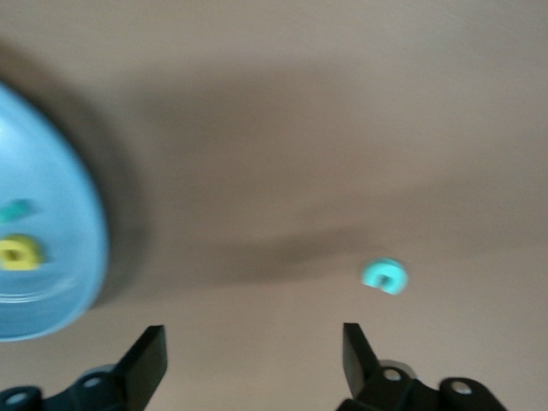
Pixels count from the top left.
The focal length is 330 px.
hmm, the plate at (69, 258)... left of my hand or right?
left

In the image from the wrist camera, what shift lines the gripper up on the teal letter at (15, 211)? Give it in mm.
153 left, 57 up

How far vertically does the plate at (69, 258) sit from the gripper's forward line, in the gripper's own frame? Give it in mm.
25 up

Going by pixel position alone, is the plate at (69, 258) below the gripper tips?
no

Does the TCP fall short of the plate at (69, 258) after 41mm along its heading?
yes

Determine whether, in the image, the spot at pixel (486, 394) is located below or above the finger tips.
below

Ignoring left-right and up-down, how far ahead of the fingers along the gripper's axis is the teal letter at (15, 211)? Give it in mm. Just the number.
47

